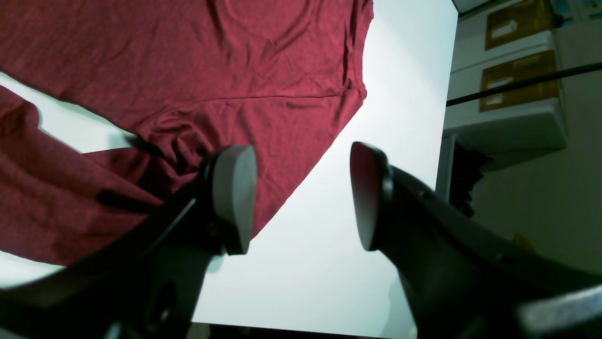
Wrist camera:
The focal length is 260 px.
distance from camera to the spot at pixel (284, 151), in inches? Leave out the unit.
11.8
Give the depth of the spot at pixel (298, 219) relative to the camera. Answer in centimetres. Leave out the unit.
31.3
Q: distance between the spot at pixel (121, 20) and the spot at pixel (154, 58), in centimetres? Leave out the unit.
3.4
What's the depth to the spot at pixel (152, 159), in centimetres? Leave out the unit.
21.0
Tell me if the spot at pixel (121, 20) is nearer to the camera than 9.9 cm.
No
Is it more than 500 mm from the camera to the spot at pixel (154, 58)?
No
